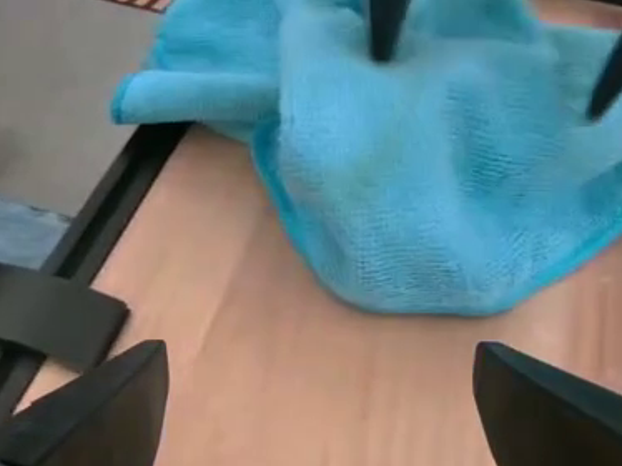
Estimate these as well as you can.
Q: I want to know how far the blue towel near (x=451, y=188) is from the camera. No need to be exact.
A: That's 15 cm.
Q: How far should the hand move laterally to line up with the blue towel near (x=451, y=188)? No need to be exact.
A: Just about 4 cm right.
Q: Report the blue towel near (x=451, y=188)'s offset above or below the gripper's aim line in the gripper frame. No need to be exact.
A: Go 2 cm up.
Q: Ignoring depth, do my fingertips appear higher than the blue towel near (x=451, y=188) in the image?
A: No.
